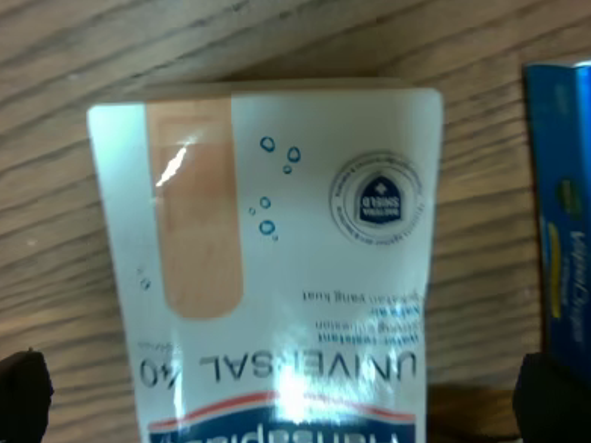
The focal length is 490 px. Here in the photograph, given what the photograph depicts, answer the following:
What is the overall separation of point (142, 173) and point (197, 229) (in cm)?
1.8

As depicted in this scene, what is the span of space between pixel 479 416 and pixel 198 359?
114 millimetres

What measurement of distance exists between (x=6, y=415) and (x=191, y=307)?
0.153ft

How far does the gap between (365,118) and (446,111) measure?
0.050 metres

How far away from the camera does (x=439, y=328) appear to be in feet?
0.557

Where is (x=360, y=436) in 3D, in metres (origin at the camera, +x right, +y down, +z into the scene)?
(0.017, 0.057, 0.135)

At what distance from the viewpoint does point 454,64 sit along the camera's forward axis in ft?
0.464

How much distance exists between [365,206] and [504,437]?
12.7 centimetres

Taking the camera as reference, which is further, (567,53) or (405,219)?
(567,53)

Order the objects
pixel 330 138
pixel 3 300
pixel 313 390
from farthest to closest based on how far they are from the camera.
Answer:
pixel 3 300 → pixel 313 390 → pixel 330 138

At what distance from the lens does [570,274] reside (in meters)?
0.146

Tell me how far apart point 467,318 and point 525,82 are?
7.8 centimetres

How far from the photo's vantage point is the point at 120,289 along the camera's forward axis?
0.119m

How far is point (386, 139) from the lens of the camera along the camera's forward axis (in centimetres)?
10.8

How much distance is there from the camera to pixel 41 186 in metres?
0.146

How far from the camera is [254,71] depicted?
0.139 m

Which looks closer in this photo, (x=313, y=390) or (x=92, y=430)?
(x=313, y=390)

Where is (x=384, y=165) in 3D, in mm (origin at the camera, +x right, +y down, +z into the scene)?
(20, -13, 110)

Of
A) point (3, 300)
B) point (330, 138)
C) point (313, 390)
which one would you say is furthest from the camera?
point (3, 300)

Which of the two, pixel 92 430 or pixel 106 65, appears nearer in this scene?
pixel 106 65

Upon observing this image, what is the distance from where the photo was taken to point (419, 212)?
11.3 cm

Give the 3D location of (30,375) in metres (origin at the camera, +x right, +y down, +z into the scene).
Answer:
(-0.049, 0.029, 0.089)

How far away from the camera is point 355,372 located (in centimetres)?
12.7
